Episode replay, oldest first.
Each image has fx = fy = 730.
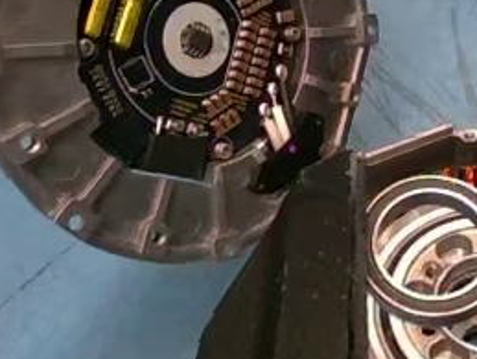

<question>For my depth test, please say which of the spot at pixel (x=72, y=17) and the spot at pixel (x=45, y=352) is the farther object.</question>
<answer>spot at pixel (x=45, y=352)</answer>
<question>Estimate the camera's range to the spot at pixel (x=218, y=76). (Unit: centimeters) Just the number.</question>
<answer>16.1</answer>
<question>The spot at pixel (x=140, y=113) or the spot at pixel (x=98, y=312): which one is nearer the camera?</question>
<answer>spot at pixel (x=140, y=113)</answer>
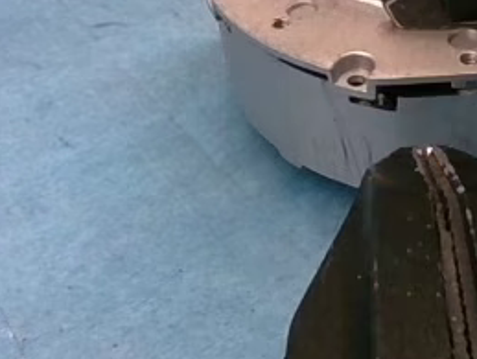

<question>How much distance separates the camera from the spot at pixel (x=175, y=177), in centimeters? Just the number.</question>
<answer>14.9</answer>
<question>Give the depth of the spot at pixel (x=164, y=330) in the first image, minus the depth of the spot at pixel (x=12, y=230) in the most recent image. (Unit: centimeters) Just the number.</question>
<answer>5.4</answer>
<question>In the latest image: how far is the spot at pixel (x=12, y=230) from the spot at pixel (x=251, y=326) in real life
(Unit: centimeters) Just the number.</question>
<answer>5.1</answer>
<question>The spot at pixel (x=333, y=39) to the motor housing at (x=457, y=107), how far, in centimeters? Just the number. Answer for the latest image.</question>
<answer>2.2</answer>
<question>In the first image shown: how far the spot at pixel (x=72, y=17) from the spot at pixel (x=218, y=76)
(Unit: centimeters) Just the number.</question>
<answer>3.5</answer>
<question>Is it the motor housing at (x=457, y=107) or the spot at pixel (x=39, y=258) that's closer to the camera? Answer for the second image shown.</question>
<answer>motor housing at (x=457, y=107)</answer>
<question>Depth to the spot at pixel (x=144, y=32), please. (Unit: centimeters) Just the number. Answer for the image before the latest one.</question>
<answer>15.1</answer>
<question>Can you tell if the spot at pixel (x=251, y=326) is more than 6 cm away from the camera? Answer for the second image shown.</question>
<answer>Yes.</answer>
